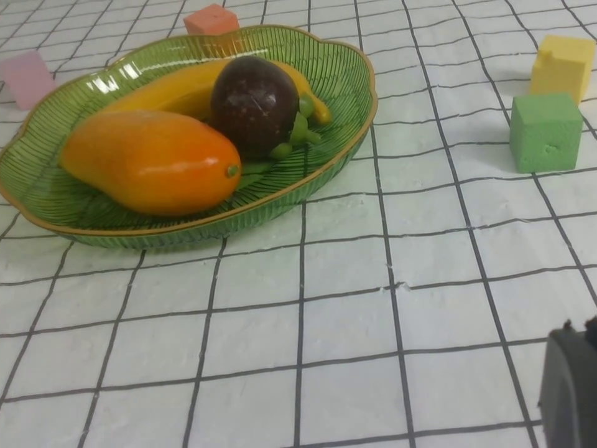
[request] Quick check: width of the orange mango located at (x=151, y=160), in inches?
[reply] 2.3 in
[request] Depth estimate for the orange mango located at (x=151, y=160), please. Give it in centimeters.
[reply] 30.5 cm
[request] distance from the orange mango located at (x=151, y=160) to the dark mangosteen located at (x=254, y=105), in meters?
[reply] 0.075 m
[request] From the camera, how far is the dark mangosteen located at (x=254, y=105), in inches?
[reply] 13.7 in
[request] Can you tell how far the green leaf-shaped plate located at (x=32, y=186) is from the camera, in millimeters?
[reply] 362 mm
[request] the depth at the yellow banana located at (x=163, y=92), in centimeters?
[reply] 38.8 cm
